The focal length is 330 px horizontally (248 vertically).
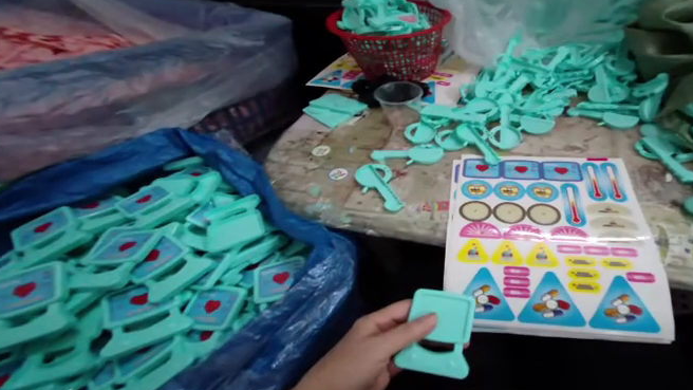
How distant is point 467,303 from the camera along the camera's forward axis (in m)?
0.289

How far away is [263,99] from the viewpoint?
2.687 ft

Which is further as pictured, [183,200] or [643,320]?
[183,200]

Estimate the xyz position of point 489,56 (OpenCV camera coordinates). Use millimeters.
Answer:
(224, -301, 479)

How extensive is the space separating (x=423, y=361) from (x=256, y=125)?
73.9 cm

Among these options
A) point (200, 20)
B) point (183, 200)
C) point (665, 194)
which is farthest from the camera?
point (200, 20)

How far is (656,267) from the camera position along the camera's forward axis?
260mm

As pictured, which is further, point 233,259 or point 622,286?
point 233,259

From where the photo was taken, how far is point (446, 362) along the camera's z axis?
0.919ft

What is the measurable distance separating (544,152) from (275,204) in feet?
1.150

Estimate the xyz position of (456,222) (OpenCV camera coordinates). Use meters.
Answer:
(0.120, 0.041, 0.356)

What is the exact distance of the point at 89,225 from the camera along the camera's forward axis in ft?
1.549

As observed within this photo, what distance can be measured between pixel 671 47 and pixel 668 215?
31.2 cm

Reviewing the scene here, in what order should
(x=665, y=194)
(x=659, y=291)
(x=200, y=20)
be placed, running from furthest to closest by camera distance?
(x=200, y=20)
(x=665, y=194)
(x=659, y=291)

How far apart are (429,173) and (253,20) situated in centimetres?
60.1

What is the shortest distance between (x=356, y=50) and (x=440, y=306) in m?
0.492

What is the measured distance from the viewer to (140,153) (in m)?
0.504

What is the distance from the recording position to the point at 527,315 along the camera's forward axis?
29.3 cm

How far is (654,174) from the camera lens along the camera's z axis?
0.319 meters

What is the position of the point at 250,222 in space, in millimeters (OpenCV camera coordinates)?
(-102, 40, 425)

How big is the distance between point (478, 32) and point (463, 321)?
510mm

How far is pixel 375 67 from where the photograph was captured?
52.1 centimetres

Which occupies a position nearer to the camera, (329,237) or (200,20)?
(329,237)
